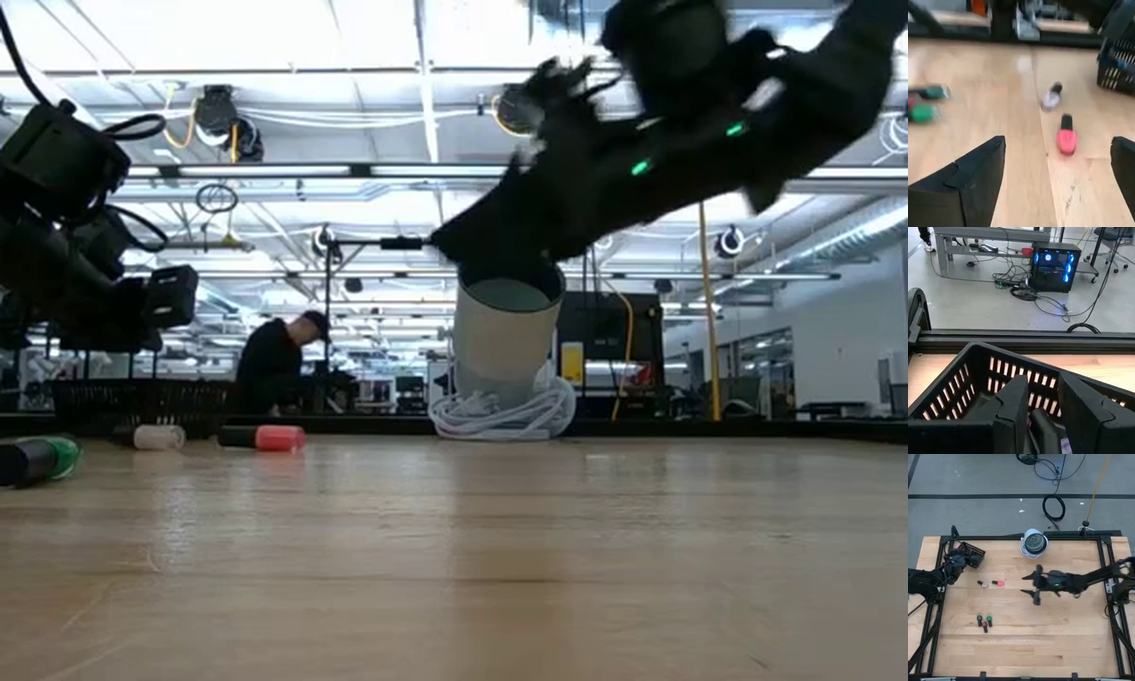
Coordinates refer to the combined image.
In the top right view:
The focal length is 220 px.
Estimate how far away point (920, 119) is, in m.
0.277
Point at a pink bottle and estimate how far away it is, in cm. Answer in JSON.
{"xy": [1066, 140], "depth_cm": 26.8}
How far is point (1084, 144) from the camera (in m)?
0.285
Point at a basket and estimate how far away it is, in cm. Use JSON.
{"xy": [1130, 68], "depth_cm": 34.7}
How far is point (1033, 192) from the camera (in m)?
0.226
